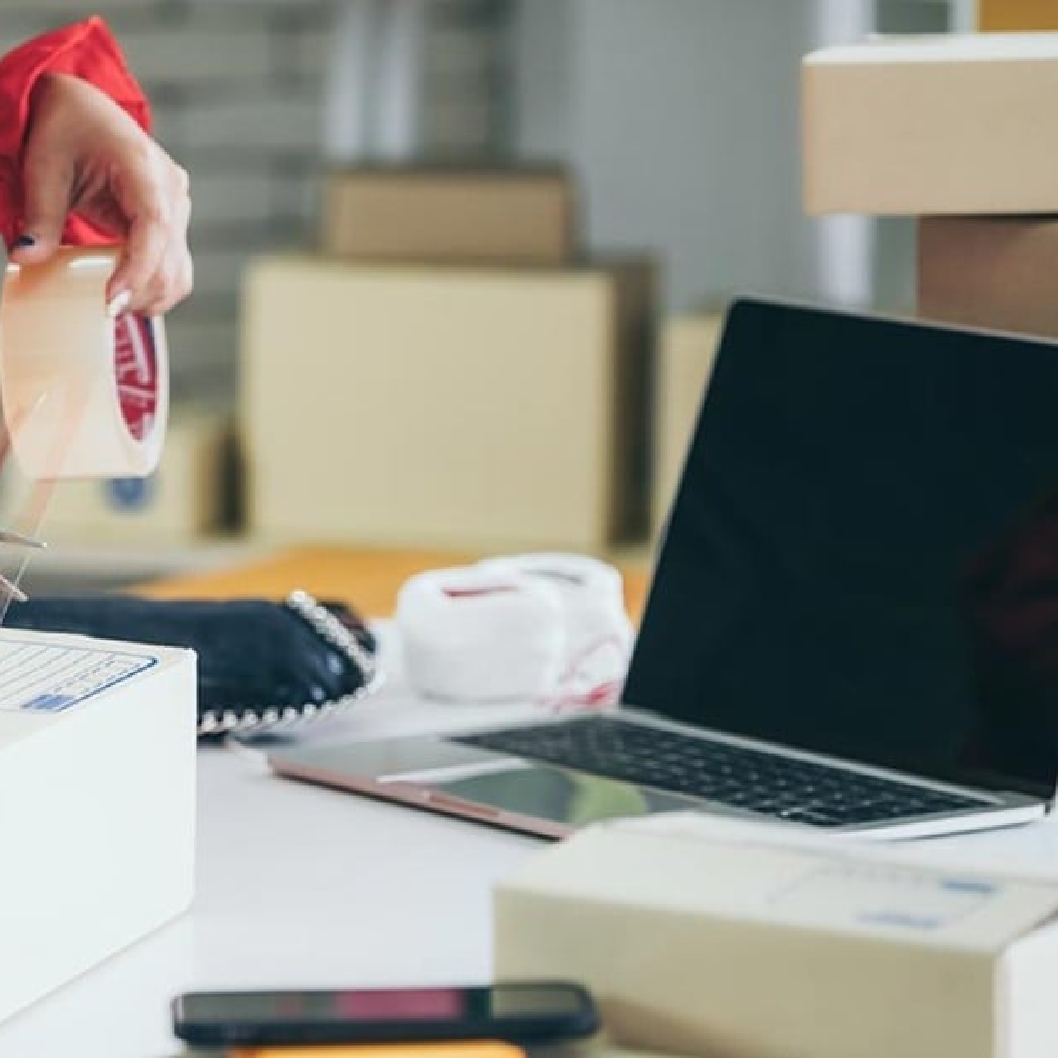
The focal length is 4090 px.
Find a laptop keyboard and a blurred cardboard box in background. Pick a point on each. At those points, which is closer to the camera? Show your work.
Laptop keyboard: at (717, 773), depth ≈ 173.2 cm
Blurred cardboard box in background: at (444, 404), depth ≈ 325.5 cm
Comparison: 173.2 < 325.5
Closer: laptop keyboard
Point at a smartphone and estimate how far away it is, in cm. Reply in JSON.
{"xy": [388, 1014], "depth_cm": 131.8}
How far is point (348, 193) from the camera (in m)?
3.33
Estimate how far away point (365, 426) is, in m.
3.29
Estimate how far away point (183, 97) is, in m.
3.74
